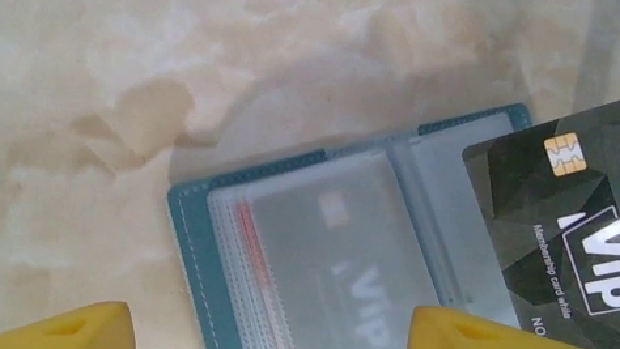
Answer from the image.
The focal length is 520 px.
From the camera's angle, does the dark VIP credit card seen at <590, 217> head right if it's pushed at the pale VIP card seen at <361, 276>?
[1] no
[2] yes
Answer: 1
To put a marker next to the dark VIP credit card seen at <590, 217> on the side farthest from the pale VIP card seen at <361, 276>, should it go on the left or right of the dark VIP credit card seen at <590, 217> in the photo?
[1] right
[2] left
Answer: 1
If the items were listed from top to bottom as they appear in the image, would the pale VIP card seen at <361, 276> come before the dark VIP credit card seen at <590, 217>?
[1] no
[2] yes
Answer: 1
